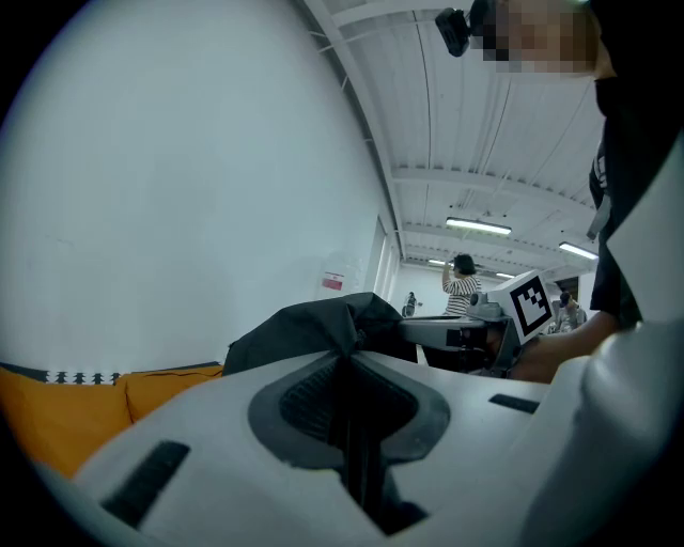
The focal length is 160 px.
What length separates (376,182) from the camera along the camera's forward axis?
206.0 centimetres

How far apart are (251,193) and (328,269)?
651 mm

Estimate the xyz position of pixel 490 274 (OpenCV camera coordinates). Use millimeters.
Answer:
(4763, 65, 4078)

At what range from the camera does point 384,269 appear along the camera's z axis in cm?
366.5

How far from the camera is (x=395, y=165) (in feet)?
6.582

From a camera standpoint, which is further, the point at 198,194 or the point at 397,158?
the point at 397,158

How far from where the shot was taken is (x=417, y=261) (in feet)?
15.597

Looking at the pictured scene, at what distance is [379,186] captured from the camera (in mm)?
2213

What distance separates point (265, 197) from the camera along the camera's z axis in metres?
0.672

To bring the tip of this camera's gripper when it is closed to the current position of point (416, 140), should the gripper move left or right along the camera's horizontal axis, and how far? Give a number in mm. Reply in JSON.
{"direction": "right", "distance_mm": 879}

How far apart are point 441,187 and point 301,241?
2438 mm

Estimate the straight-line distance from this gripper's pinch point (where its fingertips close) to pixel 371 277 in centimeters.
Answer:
272.8

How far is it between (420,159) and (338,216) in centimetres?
156.8

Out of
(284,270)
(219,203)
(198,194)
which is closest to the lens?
(198,194)

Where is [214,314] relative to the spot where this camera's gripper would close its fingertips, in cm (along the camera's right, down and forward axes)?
(-51.0, 11.6, 42.2)

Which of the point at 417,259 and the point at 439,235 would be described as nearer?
the point at 439,235

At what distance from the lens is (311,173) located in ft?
3.012

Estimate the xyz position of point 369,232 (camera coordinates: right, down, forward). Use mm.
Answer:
(378, -535, 2112)

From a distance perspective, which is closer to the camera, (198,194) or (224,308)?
(198,194)

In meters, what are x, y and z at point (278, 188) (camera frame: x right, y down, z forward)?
(-0.315, -0.420, 0.728)

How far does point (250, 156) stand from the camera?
55.0 cm

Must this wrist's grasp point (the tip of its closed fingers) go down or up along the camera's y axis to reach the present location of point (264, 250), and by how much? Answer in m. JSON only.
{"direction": "up", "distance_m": 0.157}

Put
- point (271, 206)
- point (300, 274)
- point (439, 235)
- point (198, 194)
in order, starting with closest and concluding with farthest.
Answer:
point (198, 194) → point (271, 206) → point (300, 274) → point (439, 235)

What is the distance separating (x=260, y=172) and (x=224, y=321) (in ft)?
2.196

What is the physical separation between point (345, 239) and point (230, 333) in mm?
1195

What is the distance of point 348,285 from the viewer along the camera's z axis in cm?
103.7

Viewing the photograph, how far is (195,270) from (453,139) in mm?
2456
